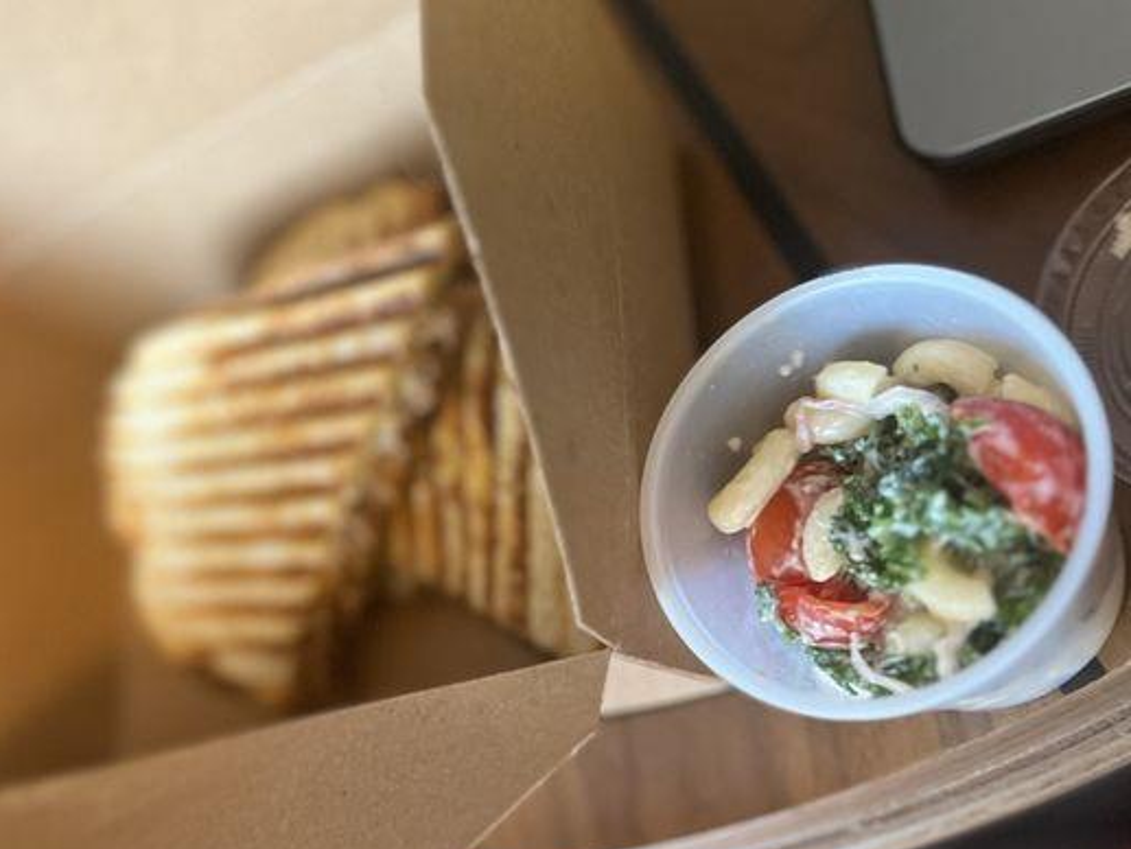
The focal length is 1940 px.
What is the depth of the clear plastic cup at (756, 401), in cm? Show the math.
Endpoints: (640, 492), (1114, 492)
Physical size: about 7.7 cm
Size in the image = 1114 - 640 = 474 px
Depth = focal length * physical size / size in the image = 1940 * 7.7 / 474 = 31.5 cm
